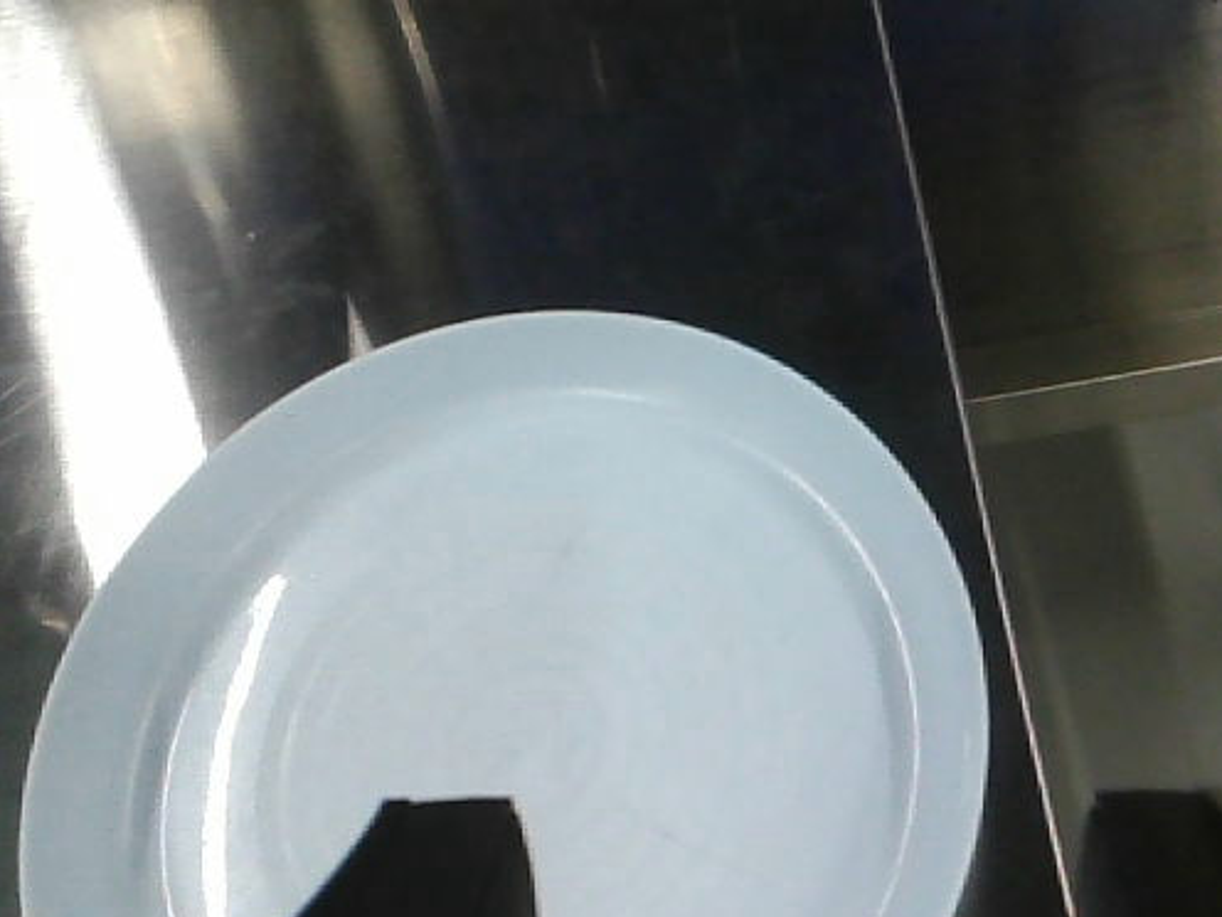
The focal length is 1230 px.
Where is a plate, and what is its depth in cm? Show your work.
Pixel: (590, 568)
Edges: (71, 643), (975, 834)
Size in pixels = √((975 − 71)² + (834 − 643)²) = 924 px
Real size ≈ 18.5 cm
Distance from the camera = focal length × real size ÷ size in pixels = 1230 × 18.5 ÷ 924 = 24.6 cm
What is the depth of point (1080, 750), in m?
1.033
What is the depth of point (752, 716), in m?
0.247
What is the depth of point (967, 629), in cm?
23.1
